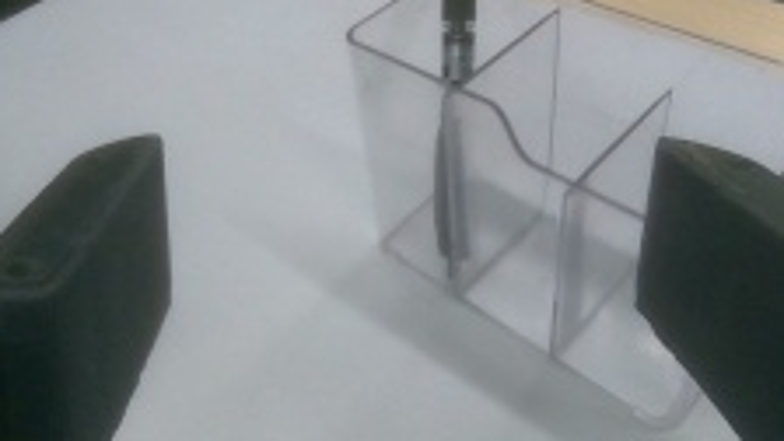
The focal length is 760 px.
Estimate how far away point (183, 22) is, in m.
0.465
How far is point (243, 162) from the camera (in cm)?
36.0
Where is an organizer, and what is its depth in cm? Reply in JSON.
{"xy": [509, 155], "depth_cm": 21.9}
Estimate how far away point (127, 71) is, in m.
0.430
